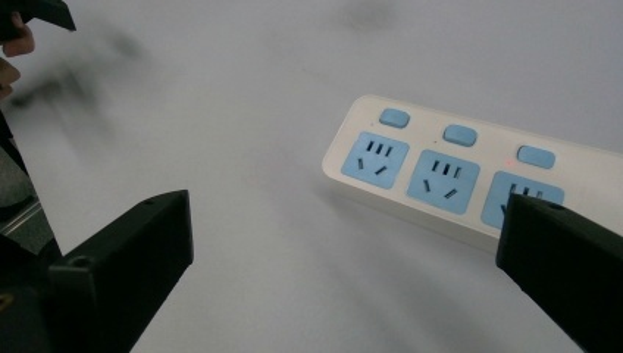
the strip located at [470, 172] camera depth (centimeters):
18.3
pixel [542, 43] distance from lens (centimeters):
24.2
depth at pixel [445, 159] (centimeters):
18.9
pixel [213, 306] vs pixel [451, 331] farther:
pixel [213, 306]
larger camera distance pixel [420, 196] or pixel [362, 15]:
pixel [362, 15]
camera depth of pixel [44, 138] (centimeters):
33.6
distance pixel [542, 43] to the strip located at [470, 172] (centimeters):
14.4
